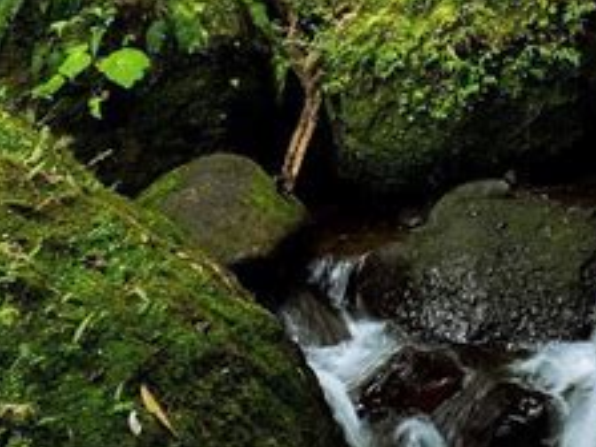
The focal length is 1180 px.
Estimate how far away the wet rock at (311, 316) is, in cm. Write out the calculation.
Edges: (295, 289), (333, 346)
Physical size ≈ 29.3 cm
Size in the image = √((333 − 295)² + (346 − 289)²) = 69 px
Depth = focal length × physical size / size in the image = 1180 × 29.3 / 69 = 501.1 cm
